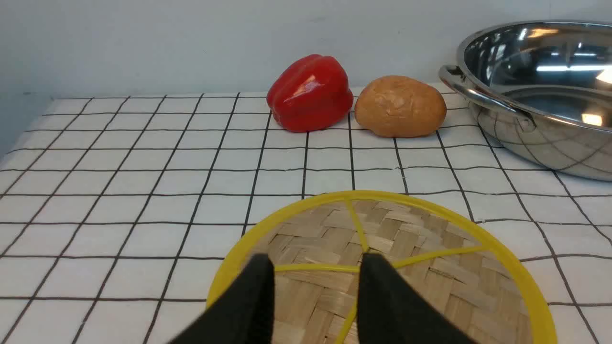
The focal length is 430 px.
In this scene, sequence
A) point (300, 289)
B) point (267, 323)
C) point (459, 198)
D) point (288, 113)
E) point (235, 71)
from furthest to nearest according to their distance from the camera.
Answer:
1. point (235, 71)
2. point (288, 113)
3. point (459, 198)
4. point (300, 289)
5. point (267, 323)

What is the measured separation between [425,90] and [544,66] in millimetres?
181

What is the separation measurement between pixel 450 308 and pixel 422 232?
67 millimetres

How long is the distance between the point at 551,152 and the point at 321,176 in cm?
20.3

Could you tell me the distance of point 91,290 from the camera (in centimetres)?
31.0

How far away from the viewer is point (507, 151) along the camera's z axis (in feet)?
1.427

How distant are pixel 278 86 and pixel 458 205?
8.57 inches

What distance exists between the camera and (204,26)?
509 mm

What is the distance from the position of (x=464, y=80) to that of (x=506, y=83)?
0.426 feet

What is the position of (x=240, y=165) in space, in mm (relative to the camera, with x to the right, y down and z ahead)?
(-68, -12, 431)

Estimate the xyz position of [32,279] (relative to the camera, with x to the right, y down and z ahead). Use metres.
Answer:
(-0.203, 0.076, 0.319)

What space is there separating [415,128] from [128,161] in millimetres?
294

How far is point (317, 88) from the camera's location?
0.441 m

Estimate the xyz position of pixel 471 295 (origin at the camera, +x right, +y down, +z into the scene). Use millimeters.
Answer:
(105, 76, 278)

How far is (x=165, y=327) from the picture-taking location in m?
0.285

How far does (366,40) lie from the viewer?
1.724 feet

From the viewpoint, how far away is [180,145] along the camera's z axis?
0.464 m

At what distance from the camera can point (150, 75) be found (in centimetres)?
54.8

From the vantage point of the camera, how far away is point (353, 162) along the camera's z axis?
16.87 inches

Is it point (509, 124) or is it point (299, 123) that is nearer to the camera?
point (509, 124)

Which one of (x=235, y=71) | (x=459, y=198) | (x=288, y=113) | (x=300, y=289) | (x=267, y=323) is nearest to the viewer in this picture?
(x=267, y=323)

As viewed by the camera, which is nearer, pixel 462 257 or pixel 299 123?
pixel 462 257
